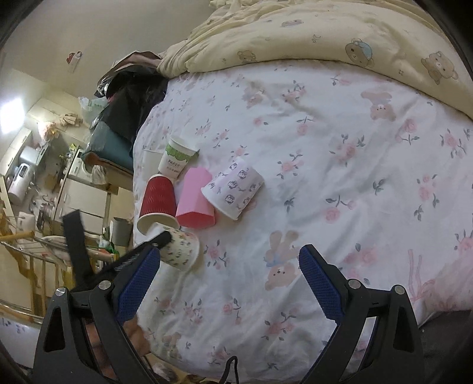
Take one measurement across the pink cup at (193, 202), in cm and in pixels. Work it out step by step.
Actual size ≈ 11.0 cm
Edges: (191, 168), (196, 228)
Size in the image = √((196 − 191)² + (228 − 168)²) = 60 px
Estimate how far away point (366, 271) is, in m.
0.146
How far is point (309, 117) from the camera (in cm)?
25.6
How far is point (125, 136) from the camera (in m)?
0.638
